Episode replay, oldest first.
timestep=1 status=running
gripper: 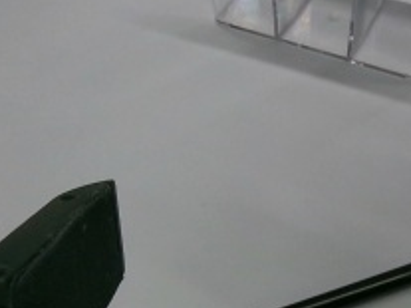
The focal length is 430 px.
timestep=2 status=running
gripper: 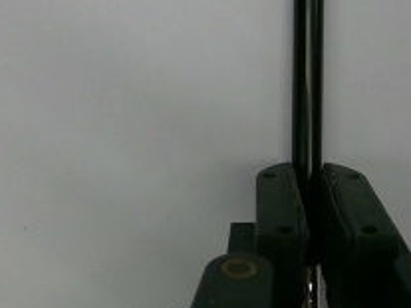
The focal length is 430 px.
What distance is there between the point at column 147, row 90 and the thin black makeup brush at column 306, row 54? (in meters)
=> ~0.041 m
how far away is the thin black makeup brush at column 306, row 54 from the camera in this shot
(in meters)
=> ~0.102 m
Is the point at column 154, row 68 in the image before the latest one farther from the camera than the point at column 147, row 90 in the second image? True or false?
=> true
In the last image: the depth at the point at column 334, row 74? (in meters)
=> ~0.107 m
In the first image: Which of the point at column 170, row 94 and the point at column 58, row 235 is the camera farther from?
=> the point at column 170, row 94
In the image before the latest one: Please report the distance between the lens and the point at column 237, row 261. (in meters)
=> ~0.167 m
